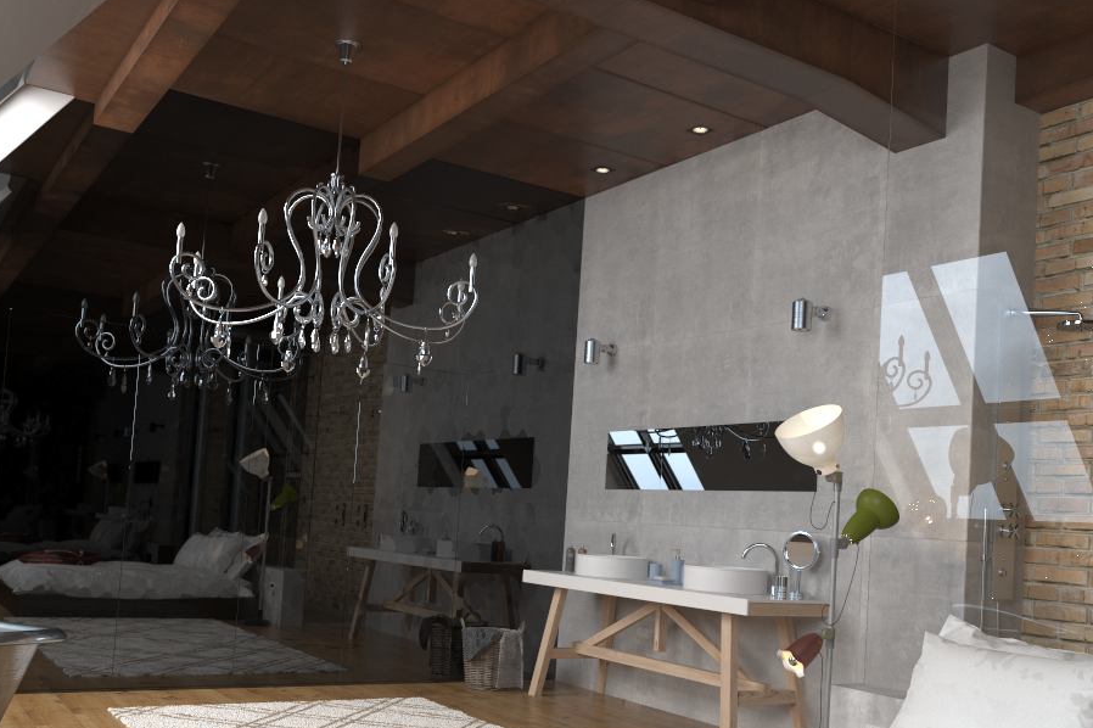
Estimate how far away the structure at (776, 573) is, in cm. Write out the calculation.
Edge pixels: (741, 553), (776, 596)
Actual span ≈ 29.2 cm
Apparent span = √((776 - 741)² + (596 - 553)²) = 55 px
Focal length ≈ 1080 px
Depth = focal length × actual span / apparent span = 1080 × 29.2 / 55 = 573.4 cm
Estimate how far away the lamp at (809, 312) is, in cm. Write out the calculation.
Edge pixels: (791, 314), (829, 314)
Actual span ≈ 19.5 cm
Apparent span = 829 - 791 = 38 px
Depth = focal length × actual span / apparent span = 1080 × 19.5 / 38 = 554.2 cm
